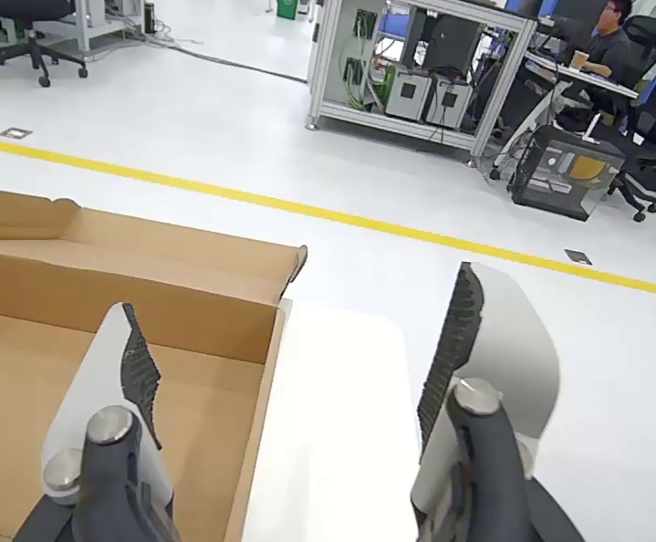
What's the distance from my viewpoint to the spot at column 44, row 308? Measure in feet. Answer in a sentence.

That's 1.2 ft.

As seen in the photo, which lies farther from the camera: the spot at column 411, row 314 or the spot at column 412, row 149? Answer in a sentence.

The spot at column 412, row 149, it's more distant.

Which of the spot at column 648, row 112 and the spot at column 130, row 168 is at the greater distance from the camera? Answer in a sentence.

That would be the spot at column 648, row 112.

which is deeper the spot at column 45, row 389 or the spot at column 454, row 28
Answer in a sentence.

The spot at column 454, row 28 sits farther back.

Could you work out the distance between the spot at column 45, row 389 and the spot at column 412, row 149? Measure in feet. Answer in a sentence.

I'd say 9.8 ft.

